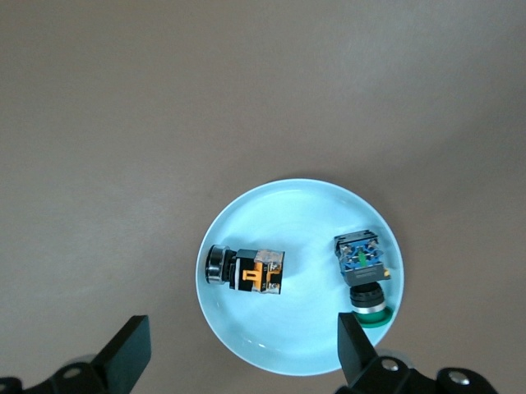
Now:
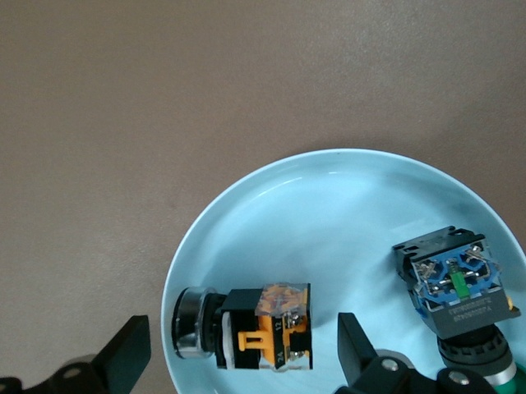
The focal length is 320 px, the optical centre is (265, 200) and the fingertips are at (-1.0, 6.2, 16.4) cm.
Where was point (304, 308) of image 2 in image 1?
[280, 262]
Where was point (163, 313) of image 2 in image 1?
[199, 257]
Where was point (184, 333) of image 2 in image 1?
[213, 268]
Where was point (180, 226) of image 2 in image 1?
[212, 208]
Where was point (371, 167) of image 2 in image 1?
[327, 191]
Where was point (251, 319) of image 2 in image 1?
[251, 263]
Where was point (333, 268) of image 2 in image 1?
[299, 244]
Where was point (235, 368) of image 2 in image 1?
[238, 289]
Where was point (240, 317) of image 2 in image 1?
[245, 262]
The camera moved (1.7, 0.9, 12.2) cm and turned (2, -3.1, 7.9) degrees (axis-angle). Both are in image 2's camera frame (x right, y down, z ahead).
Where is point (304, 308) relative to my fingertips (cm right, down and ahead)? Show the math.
In image 1: (280, 262)
Lens distortion: small
Without the rotation = (280, 262) rotated by (-2, 3.1, -7.9) degrees = (307, 270)
Disparity in y = 270 - 308 = -38 px
Pixels from centre = 270 - 200 = 70 px
Depth = (focal length * move down - pixels from centre * move ahead) / disparity = (320 * 0.9 - 70 * 12.2) / (-38) = (288 - 854) / (-38) = -566 / (-38) = 14.9 cm
Right of the camera = (x - centre x) * depth / focal length = (304 - 265) * 14.9 / 320 = 1.8 cm
Down from the camera = (y - centre y) * depth / focal length = (308 - 200) * 14.9 / 320 = 5.0 cm
From the fingertips = (right, down, depth) - fingertips = (1.8, 5.0, 14.9) - (-1.0, 6.2, 16.4) = (2.8, -1.2, -1.5) cm
Between the fingers? maybe
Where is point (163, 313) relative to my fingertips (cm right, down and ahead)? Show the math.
In image 1: (199, 257)
Lens distortion: small
Without the rotation = (199, 257) rotated by (-2, 3.1, -7.9) degrees = (226, 275)
Disparity in x = 226 - 163 = 63 px
Pixels from centre = 226 - 265 = -39 px
Depth = (focal length * move right - pixels from centre * move ahead) / disparity = (320 * 1.7 - (-39) * 12.2) / 63 = (544 - (-475.8)) / 63 = 1019.8 / 63 = 16.2 cm
Right of the camera = (x - centre x) * depth / focal length = (163 - 265) * 16.2 / 320 = -5.2 cm
Down from the camera = (y - centre y) * depth / focal length = (313 - 200) * 16.2 / 320 = 5.7 cm
From the fingertips = (right, down, depth) - fingertips = (-5.2, 5.7, 16.2) - (-1.0, 6.2, 16.4) = (-4.2, -0.5, -0.2) cm
Between the fingers? maybe
